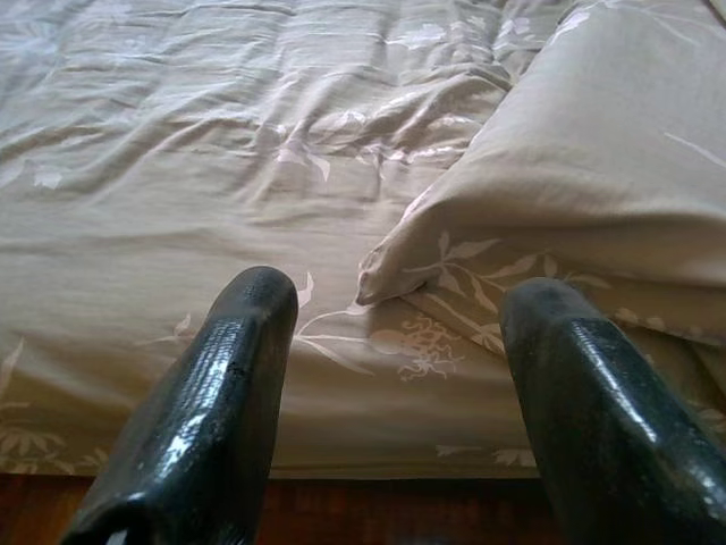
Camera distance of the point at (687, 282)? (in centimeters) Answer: 29.5 cm
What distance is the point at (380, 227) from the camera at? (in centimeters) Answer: 42.0 cm
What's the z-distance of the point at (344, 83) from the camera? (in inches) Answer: 20.6 in
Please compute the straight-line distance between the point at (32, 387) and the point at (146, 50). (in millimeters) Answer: 416 mm
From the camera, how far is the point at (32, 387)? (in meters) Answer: 0.365 m
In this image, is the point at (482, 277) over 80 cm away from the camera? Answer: No
